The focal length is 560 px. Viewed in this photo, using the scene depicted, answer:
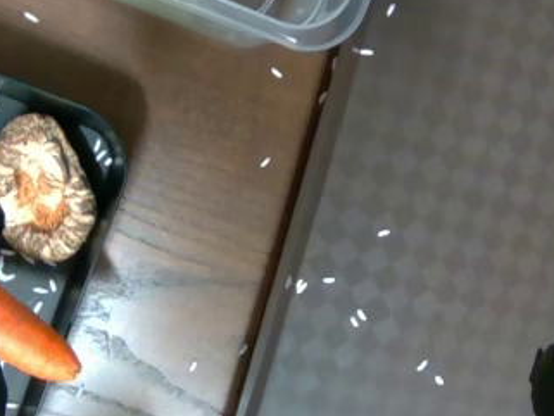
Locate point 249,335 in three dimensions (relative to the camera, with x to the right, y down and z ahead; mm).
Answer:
(-14, 64, 287)

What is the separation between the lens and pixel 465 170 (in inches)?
11.60

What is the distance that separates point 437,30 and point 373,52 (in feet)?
0.12

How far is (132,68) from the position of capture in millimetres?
257

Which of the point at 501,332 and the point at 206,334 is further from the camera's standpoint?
the point at 501,332

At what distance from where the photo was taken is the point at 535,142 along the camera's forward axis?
0.30 metres

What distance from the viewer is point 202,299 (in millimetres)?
280

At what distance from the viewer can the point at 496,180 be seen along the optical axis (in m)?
0.30

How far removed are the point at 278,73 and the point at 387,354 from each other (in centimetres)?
15.7

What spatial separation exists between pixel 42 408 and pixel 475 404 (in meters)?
0.23

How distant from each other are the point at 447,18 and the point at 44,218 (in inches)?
8.46

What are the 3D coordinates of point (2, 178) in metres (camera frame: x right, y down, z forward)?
(-0.113, -0.012, 0.229)

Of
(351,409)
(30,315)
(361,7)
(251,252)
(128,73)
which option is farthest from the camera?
(351,409)

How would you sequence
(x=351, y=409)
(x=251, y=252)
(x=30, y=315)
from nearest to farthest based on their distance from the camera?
(x=30, y=315) < (x=251, y=252) < (x=351, y=409)

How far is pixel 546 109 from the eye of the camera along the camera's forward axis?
0.30 meters

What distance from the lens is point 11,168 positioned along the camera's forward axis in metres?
0.23

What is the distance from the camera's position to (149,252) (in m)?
0.27

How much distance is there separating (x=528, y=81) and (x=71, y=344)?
268mm

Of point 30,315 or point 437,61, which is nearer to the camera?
point 30,315

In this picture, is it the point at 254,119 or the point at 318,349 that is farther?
the point at 318,349

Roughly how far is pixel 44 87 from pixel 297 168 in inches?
4.90

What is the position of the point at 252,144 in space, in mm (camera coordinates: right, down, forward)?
(-12, -31, 273)

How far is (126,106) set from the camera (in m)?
0.26
